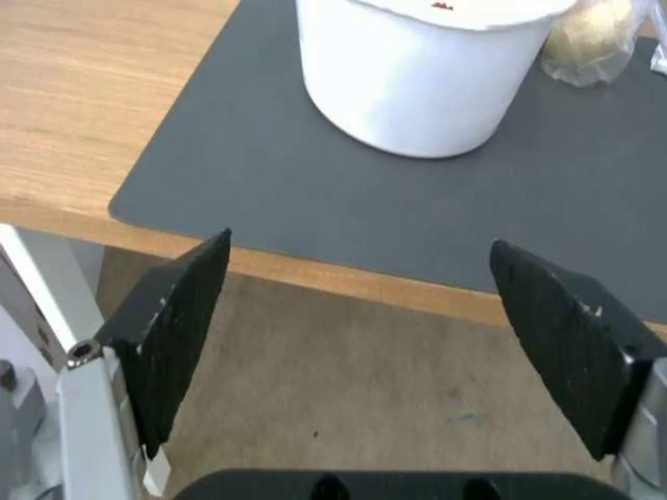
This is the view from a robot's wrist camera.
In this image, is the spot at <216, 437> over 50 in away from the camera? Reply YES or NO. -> NO.
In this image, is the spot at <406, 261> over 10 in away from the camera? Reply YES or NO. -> NO.
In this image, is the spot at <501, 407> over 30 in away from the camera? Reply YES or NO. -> YES.
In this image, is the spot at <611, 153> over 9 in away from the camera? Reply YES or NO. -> YES.
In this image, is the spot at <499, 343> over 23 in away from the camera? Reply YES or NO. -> YES.
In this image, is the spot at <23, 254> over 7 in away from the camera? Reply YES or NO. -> YES.
